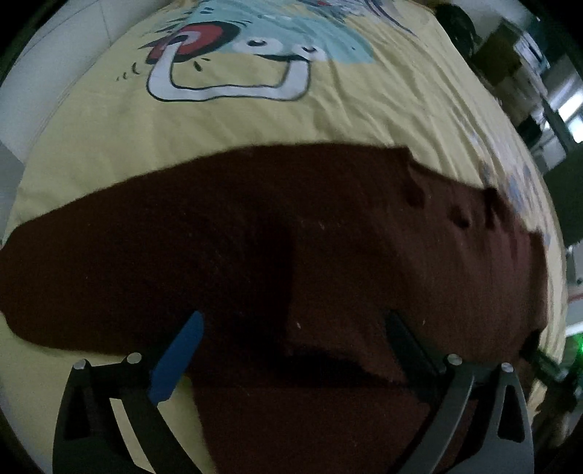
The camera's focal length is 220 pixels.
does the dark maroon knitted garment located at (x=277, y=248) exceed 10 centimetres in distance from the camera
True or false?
True

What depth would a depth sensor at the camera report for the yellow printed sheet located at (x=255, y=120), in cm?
20.6 centimetres

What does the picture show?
A dark maroon garment is spread out and partly folded on a yellow printed cloth, with black gripper fingers in the foreground.

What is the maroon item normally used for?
Wearing as clothing

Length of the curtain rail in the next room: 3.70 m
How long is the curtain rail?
3.70 m

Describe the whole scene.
A dark maroon garment lies partly bunched up on a pale yellow cloth with a printed cartoon-like design. Dark gripper fingers reach in from the bottom edge, and more dark and green shapes show at the right side.

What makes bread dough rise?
Yeast

